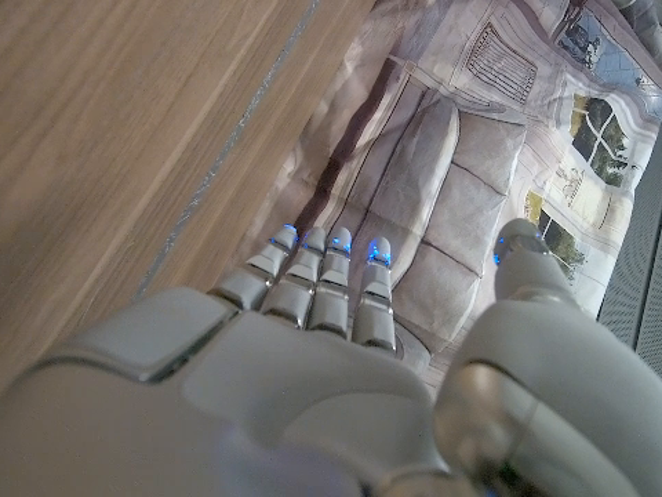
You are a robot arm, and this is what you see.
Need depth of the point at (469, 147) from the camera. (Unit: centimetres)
Maybe 66.8 centimetres.
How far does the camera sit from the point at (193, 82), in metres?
About 0.262 metres from the camera.
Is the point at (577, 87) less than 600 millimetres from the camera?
No
